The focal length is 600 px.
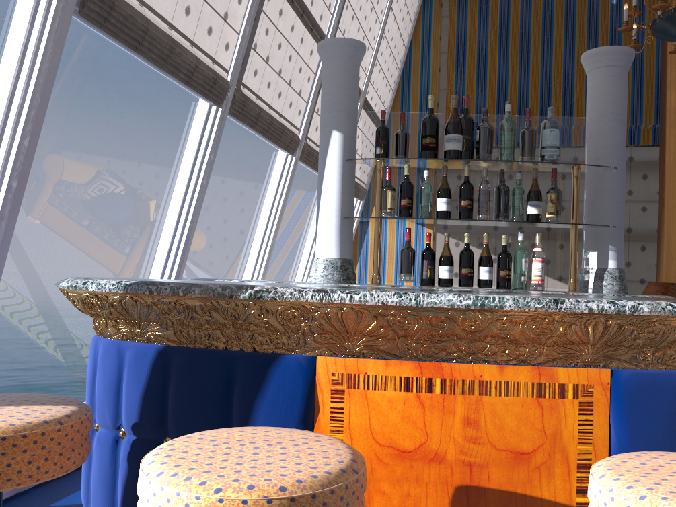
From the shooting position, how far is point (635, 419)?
1.38 metres

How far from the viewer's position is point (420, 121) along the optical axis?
2.79 m

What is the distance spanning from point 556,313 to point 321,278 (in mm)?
1498

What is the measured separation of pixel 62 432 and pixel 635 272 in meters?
7.49

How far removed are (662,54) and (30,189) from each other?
21.6m

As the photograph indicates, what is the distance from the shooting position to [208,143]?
3.86 m

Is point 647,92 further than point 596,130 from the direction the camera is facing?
Yes

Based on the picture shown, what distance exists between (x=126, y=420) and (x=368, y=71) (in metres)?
5.80

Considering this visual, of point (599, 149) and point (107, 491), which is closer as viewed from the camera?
point (107, 491)

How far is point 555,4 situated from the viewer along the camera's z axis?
7621 millimetres

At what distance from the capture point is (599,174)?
107 inches

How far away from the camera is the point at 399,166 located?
2755 mm

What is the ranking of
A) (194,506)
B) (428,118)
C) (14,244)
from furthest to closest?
(14,244), (428,118), (194,506)

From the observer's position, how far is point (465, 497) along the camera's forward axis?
139 centimetres

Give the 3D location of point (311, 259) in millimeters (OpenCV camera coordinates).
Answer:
(-297, 65, 6786)

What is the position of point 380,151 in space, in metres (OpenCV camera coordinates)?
(0.19, -0.46, 2.72)

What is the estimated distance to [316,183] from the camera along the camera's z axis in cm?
2949

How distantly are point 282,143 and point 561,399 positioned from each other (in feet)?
12.7

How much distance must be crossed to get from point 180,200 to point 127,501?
255 cm

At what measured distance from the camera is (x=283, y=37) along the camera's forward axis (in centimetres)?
446

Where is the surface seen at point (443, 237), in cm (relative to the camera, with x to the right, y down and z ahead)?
(49, -8, 276)

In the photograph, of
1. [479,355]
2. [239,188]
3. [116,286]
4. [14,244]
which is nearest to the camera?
[479,355]

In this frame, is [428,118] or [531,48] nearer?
[428,118]
